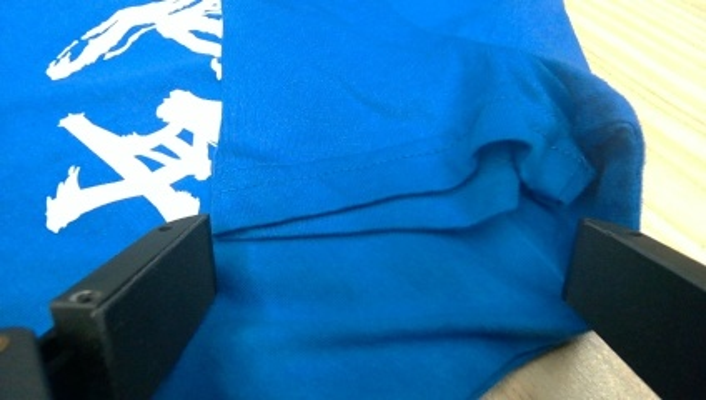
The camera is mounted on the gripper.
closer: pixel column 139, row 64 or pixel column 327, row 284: pixel column 327, row 284
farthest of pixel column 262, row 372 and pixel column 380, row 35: pixel column 380, row 35
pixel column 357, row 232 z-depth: 89 mm
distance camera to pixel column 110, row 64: 113 mm
